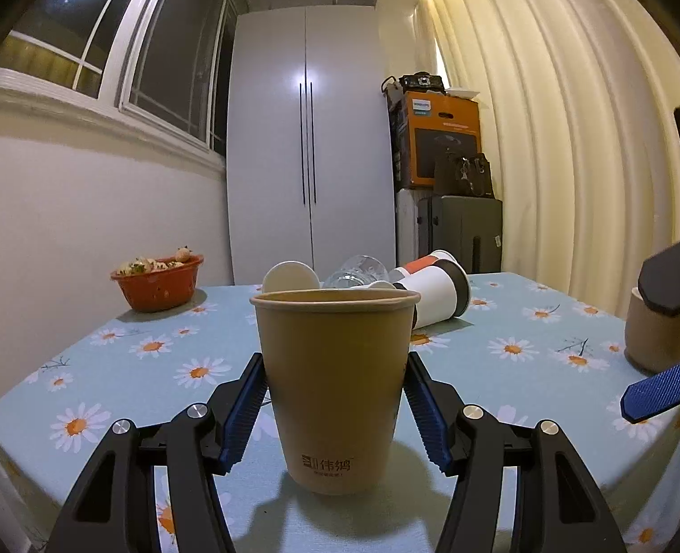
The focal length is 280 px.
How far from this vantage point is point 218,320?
1.150 feet

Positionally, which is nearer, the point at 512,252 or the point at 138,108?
the point at 138,108

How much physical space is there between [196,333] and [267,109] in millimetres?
1603

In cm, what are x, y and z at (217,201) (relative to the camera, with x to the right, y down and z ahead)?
(-71.5, -44.4, 146.9)

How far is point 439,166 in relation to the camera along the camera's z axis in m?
1.206

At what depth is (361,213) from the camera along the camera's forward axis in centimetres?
161.2

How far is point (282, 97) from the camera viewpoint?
1.432m

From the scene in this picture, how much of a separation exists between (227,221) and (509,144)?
1.653 meters

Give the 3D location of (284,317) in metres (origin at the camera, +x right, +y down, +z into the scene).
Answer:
(-0.017, 0.013, 0.086)

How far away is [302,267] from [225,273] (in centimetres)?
140.3

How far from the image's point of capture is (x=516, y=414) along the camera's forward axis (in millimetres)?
145

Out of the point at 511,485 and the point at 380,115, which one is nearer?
the point at 511,485

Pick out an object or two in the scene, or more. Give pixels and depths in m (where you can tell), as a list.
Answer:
- tan mug [655, 336]
- daisy tablecloth [536, 383]: 0.173 m
- red bowl [158, 282]: 0.364 m
- brown paper cup [335, 383]: 0.085 m

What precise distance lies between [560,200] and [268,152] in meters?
1.525

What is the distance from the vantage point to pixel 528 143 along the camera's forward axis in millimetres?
891

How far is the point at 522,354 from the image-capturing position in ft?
0.726

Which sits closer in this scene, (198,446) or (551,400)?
(198,446)

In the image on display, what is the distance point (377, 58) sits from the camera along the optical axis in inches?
54.81
